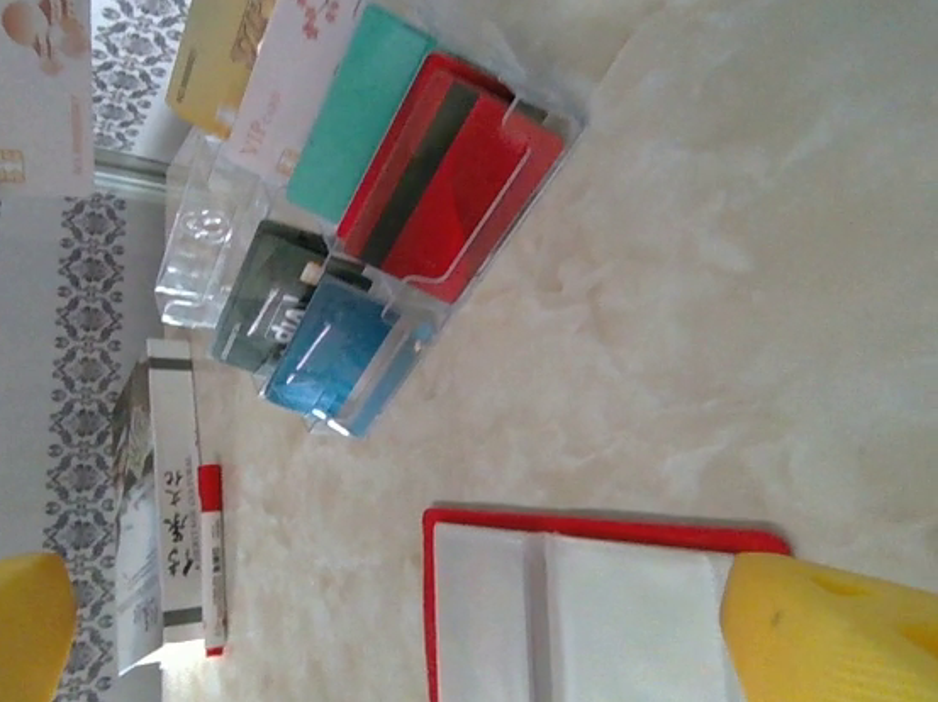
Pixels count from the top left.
Q: If I jog the gripper right, will it be heading toward the card holder @ (599, 635)? Answer in JSON.
A: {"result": true}
Q: Should the gripper move up or down in the image if it needs to get away from the card holder @ (599, 635)? Answer in JSON.
A: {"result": "up"}
